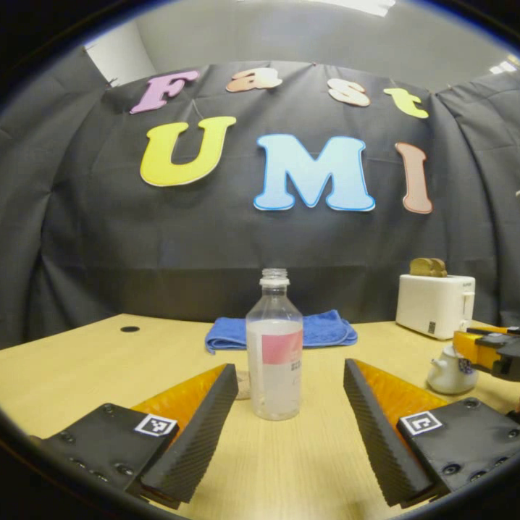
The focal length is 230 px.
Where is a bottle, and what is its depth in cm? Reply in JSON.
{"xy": [273, 319], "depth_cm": 22.5}
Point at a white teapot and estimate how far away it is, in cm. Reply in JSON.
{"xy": [453, 375], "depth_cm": 22.7}
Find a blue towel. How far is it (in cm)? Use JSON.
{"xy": [328, 330], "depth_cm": 53.3}
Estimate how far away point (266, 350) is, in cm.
22.2
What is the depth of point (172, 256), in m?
0.650
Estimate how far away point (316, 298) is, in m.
0.684
